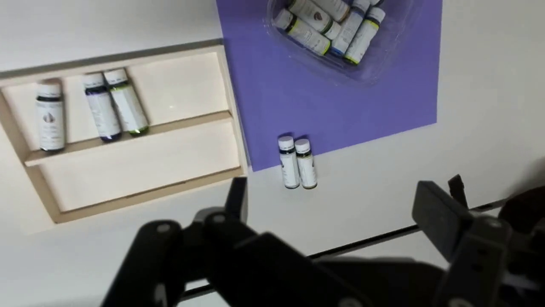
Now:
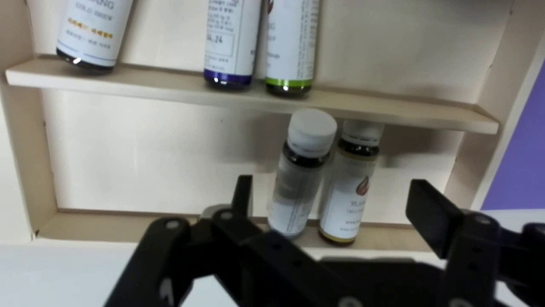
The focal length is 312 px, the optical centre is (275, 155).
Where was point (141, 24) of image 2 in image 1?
[69, 126]
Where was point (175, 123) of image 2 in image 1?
[99, 159]
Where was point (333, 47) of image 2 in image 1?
[153, 108]
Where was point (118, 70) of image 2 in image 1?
[67, 146]
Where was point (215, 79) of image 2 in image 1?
[105, 139]
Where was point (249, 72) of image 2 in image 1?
[118, 131]
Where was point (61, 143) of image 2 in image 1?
[52, 182]
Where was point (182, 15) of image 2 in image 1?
[85, 117]
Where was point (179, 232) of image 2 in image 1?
on the gripper
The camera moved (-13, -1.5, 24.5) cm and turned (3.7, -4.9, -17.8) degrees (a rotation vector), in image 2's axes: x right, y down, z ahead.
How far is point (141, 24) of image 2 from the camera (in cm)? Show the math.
In image 1: (69, 126)
Lens distortion: small
With the camera's turn undone = (69, 126) rotated by (-3.7, 4.9, 17.8) degrees = (121, 93)
Parallax in y = 93 - 24 = 69 px
Pixels from centre = 93 - 155 = -62 px
Depth = (focal length × move down - pixels from centre × move ahead) / parallax = (312 × (-1.5) - (-62) × 24.5) / 69 = (-468 - (-1519)) / 69 = 1051 / 69 = 15.2 cm
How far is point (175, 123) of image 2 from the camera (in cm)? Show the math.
In image 1: (99, 159)
Lens distortion: small
With the camera's turn undone = (99, 159) rotated by (-3.7, 4.9, 17.8) degrees = (136, 131)
Parallax in x = 136 - 175 = -39 px
Pixels from centre = 136 - 275 = -139 px
Depth = (focal length × move right - pixels from centre × move ahead) / parallax = (312 × (-13) - (-139) × 24.5) / (-39) = (-4056 - (-3405.5)) / (-39) = -650.5 / (-39) = 16.7 cm
